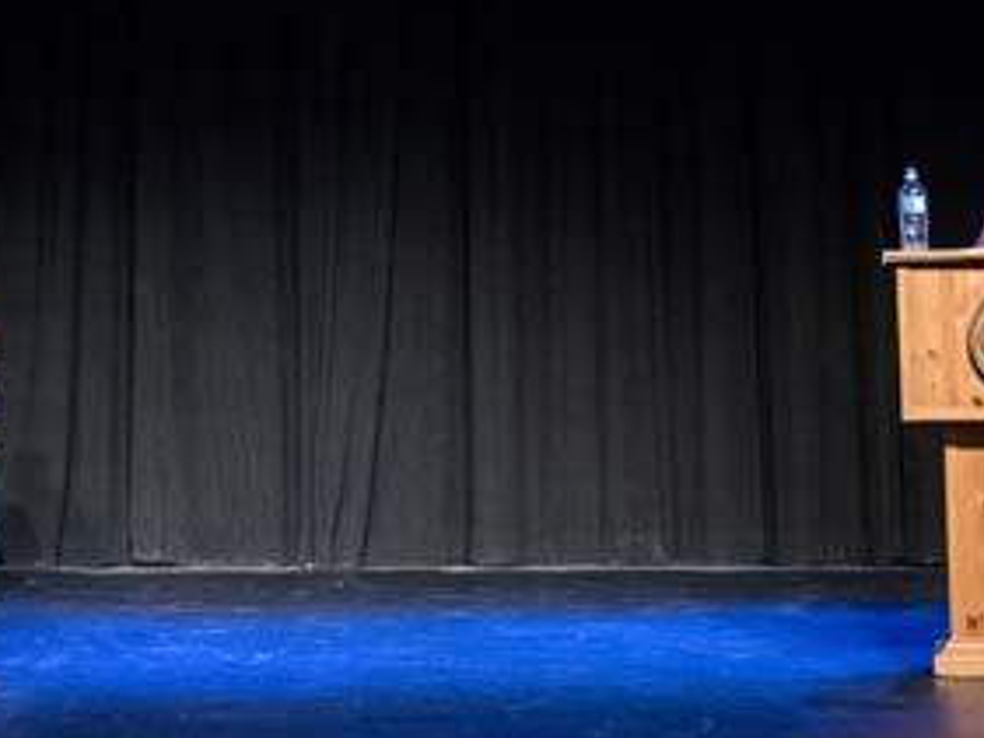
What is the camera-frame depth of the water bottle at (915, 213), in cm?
513.9
